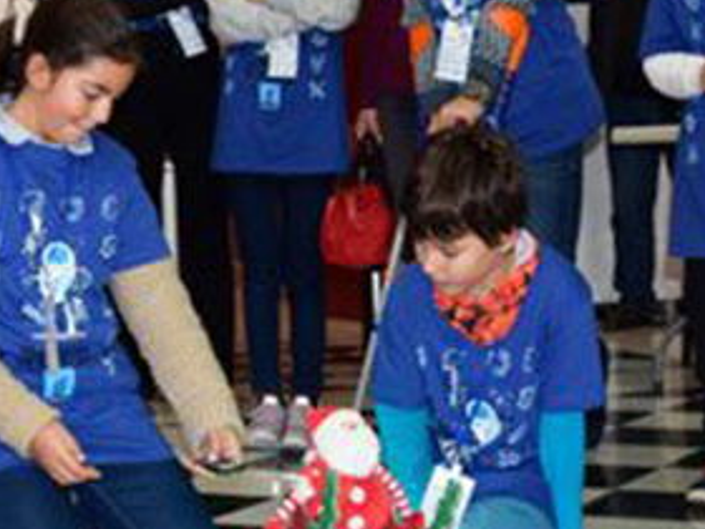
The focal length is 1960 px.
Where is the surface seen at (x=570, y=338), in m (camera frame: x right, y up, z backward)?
(0.31, -0.10, -2.82)

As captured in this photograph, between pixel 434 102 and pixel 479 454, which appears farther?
pixel 434 102

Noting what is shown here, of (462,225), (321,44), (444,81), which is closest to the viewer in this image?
(462,225)

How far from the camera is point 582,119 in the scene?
12.0 feet

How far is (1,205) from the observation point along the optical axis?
9.42 ft

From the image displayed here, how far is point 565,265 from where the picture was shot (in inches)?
116

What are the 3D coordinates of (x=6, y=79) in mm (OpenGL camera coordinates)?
(-550, 294, -3084)

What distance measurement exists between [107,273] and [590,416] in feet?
5.10

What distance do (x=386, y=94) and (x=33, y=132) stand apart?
1547 mm

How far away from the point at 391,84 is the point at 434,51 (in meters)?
0.77

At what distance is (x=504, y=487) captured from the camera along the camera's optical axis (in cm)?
285

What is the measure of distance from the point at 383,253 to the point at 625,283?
2451 millimetres

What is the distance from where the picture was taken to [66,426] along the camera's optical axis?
9.68 ft

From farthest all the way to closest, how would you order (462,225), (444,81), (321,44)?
(321,44) > (444,81) > (462,225)

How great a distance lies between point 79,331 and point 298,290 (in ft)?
4.85

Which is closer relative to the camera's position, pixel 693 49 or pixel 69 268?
pixel 69 268

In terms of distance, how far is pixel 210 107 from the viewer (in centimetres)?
459

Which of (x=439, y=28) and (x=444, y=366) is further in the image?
(x=439, y=28)

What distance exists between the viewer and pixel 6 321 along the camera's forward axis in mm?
2892

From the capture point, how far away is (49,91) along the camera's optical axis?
2.84 m

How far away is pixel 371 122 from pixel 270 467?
0.97m

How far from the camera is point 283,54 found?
4.39m

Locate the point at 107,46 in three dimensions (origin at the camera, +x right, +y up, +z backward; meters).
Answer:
(-0.35, 0.31, -2.80)
